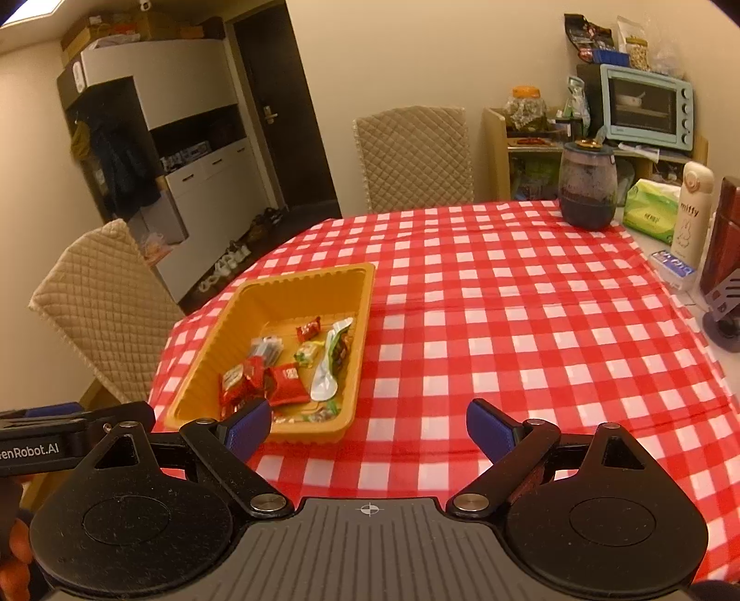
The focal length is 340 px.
camera-nearest of the orange tray seen at (296, 280) and the red checked tablecloth seen at (509, 324) ... red checked tablecloth
the dark jar seen at (588, 185) range from camera (cm) ... 52.2
straight-line distance the silver pouch seen at (326, 370) to the green tissue pack seen at (652, 208) (cm) ... 69.7
nearest pick (the silver pouch seen at (326, 370), the green tissue pack seen at (652, 208)) ... silver pouch
the surface at (230, 76) camera distance (cm) ... 247.5
